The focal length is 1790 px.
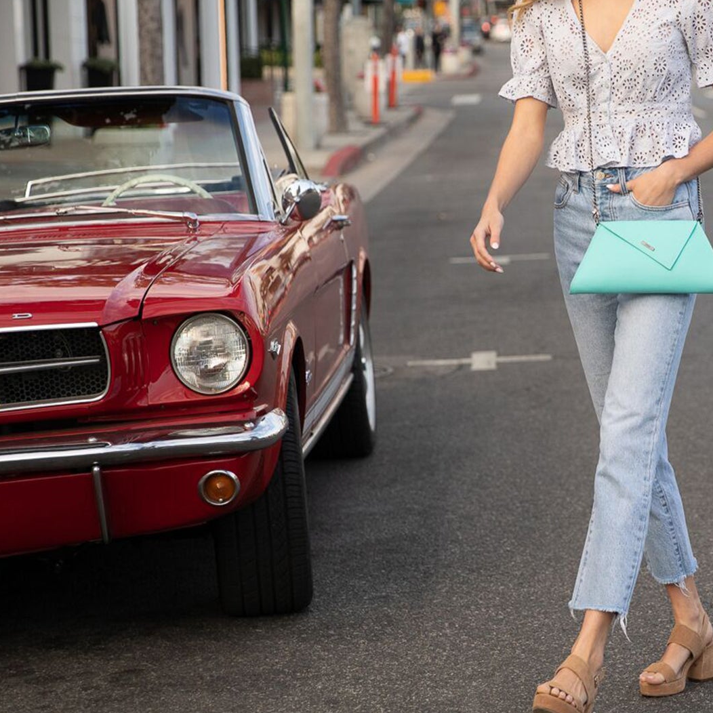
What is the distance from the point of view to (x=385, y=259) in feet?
45.2

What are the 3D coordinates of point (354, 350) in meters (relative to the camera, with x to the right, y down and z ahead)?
(-0.01, -0.02, 6.61)

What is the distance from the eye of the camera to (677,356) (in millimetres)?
3993

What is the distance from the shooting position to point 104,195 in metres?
5.84

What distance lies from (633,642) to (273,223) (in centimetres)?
181

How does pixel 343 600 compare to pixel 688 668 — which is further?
pixel 343 600

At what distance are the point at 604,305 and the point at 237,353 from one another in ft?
3.10

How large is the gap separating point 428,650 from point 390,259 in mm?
9392

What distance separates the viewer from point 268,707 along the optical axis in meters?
4.19

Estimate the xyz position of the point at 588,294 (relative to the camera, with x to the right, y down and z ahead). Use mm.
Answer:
(520, -139, 4018)

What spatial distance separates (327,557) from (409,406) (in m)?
2.54

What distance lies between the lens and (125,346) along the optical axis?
171 inches

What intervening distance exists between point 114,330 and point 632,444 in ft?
4.19

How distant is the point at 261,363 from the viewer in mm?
4444

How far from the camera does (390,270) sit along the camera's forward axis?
42.9 ft

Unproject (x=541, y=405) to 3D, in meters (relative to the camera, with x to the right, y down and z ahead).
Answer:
(0.81, 0.21, 7.81)

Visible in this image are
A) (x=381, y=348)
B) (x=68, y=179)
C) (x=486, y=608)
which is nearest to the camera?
(x=486, y=608)

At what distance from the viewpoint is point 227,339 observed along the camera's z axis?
4.44 metres

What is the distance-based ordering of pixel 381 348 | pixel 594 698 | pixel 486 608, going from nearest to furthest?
pixel 594 698
pixel 486 608
pixel 381 348

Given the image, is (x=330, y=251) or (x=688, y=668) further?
(x=330, y=251)

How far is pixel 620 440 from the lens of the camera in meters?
3.93

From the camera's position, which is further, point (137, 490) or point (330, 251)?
point (330, 251)

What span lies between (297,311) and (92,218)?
2.77ft
